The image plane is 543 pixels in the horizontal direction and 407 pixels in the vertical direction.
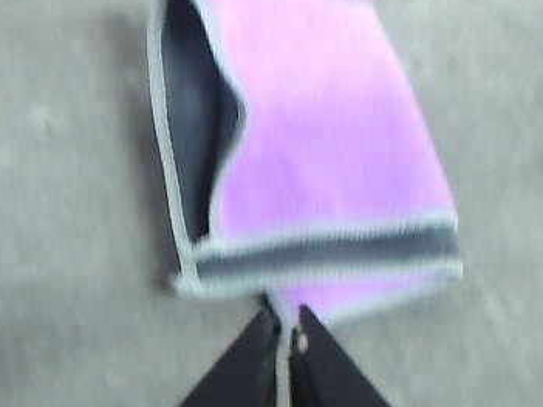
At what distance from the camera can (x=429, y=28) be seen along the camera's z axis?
386 mm

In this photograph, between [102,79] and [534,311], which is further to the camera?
[534,311]

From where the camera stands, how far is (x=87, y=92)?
289 millimetres

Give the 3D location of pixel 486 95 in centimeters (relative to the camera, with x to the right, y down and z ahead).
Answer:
(11.8, -5.9, 38.1)

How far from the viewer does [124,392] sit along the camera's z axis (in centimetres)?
24.6

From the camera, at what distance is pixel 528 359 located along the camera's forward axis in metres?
0.319

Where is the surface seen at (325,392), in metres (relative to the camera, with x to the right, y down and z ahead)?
(0.007, 0.025, 0.097)

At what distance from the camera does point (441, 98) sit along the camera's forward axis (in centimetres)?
36.6

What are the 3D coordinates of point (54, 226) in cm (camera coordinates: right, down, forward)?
(-7.9, 0.8, 26.1)

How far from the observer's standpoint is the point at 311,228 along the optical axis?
288 millimetres

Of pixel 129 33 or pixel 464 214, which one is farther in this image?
pixel 464 214

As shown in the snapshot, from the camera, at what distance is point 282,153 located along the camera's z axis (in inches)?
11.52

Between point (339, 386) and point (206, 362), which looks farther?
point (206, 362)

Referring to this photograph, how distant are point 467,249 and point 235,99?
13.1 centimetres

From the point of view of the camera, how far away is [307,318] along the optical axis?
0.129m

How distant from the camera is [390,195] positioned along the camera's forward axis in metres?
0.310

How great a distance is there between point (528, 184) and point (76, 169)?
22.8 centimetres

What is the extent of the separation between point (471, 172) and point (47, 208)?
20.4cm

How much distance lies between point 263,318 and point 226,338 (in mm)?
150

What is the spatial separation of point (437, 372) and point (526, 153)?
0.141 metres

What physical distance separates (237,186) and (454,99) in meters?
0.150

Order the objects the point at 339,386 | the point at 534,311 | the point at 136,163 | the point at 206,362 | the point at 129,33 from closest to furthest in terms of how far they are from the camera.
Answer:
the point at 339,386
the point at 206,362
the point at 136,163
the point at 129,33
the point at 534,311

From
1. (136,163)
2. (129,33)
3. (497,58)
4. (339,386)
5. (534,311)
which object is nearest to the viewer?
(339,386)
